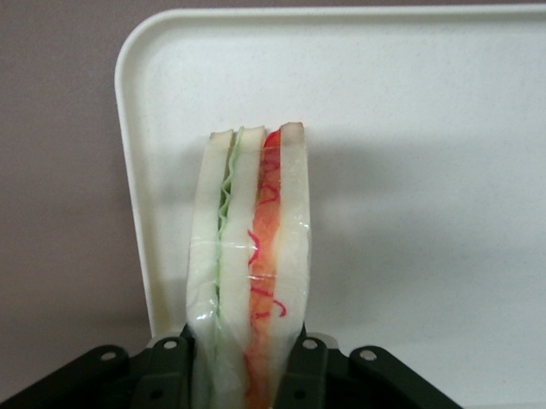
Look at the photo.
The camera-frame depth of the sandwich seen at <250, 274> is 12.3 cm.
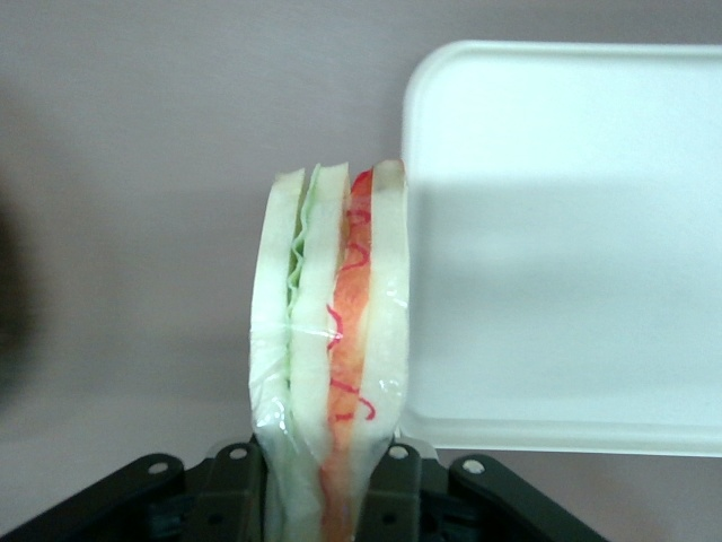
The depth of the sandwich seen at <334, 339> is 12.5 cm.
